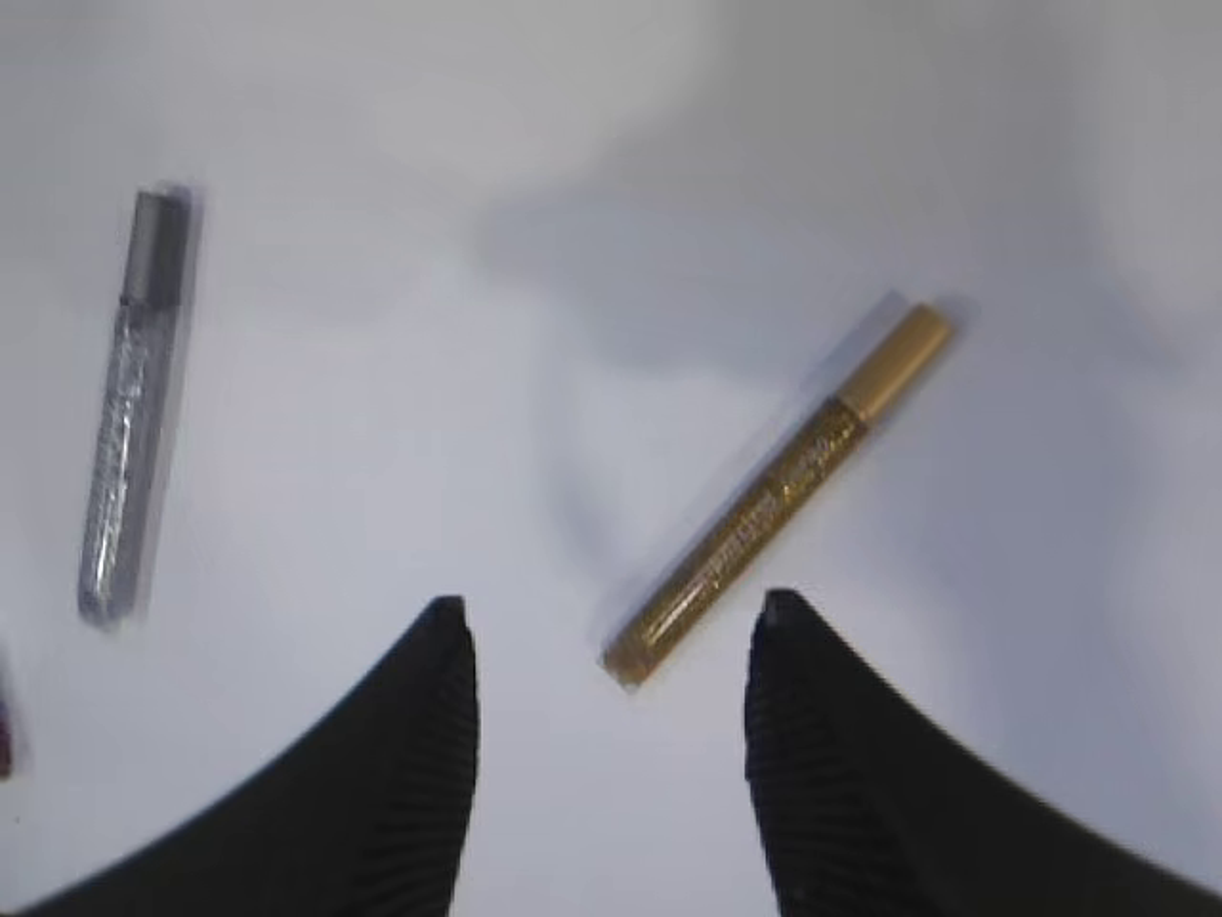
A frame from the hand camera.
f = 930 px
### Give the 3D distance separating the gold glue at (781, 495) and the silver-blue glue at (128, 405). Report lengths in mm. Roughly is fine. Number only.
192

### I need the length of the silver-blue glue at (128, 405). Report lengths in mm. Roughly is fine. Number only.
131

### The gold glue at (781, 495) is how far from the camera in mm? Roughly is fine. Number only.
248

